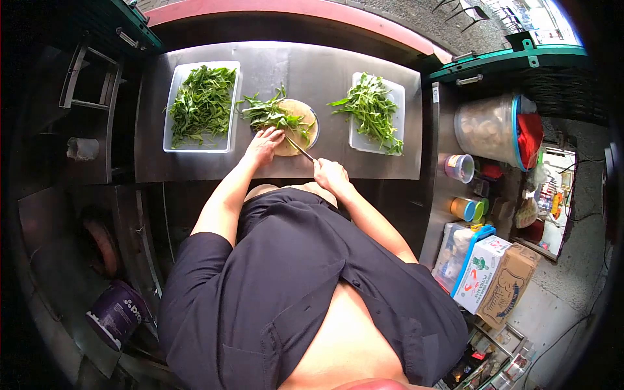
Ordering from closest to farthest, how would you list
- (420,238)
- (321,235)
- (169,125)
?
(321,235) → (169,125) → (420,238)

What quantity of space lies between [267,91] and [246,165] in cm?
33.7

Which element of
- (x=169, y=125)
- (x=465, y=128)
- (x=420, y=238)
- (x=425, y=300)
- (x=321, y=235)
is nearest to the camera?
(x=425, y=300)

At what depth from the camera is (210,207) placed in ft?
1.222

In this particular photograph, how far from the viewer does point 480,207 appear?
900 millimetres

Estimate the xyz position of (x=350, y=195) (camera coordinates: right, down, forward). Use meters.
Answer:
(0.098, 0.002, 0.531)

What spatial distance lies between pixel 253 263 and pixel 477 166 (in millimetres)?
1325

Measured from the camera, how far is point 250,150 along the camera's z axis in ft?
2.093

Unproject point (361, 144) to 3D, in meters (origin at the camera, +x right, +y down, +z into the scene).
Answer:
(0.201, -0.212, 0.814)

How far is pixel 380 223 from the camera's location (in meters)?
0.489

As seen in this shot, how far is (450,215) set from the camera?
3.301 ft

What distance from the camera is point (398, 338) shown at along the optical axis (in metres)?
0.156

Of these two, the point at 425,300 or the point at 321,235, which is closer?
the point at 425,300

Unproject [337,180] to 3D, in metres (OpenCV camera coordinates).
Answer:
(0.065, -0.038, 0.559)

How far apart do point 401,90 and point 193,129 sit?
36.71 inches

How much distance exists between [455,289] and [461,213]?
44.1 centimetres

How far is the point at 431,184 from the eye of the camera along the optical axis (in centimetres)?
94.3

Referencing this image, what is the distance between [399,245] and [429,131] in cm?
74.4

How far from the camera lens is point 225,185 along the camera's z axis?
17.76 inches

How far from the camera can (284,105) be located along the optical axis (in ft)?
2.290

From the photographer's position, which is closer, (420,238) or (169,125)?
(169,125)

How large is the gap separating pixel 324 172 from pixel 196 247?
0.412 meters
